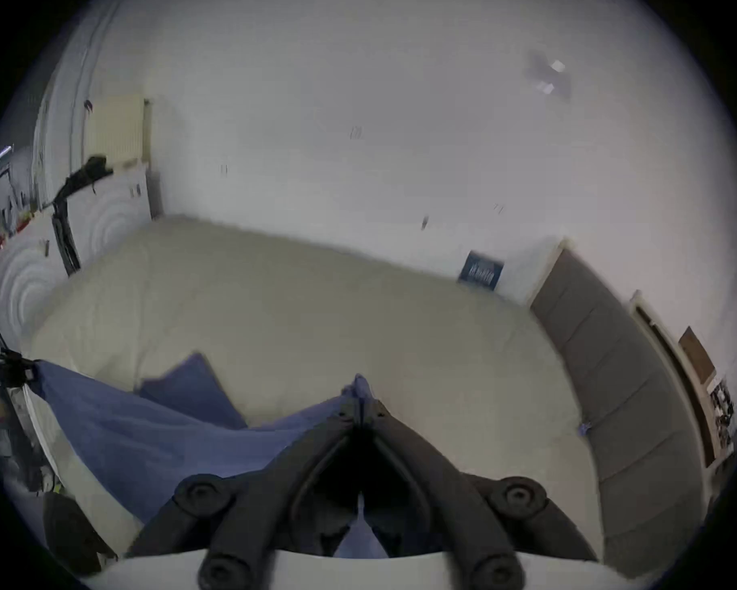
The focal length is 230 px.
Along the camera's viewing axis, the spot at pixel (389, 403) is 47.1 centimeters out.
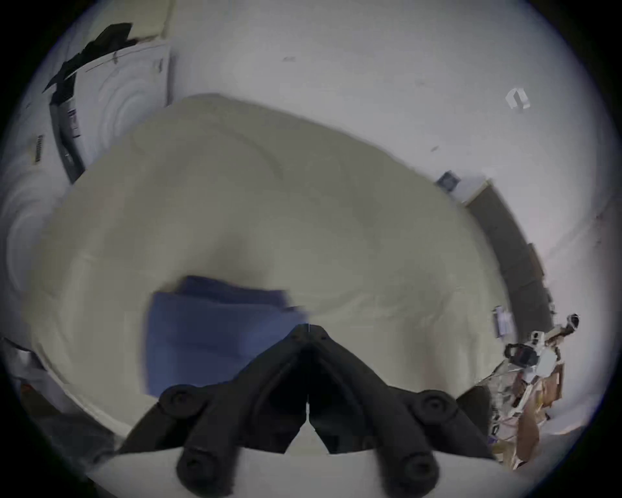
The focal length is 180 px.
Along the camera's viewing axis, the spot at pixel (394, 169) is 79.9 centimeters out.
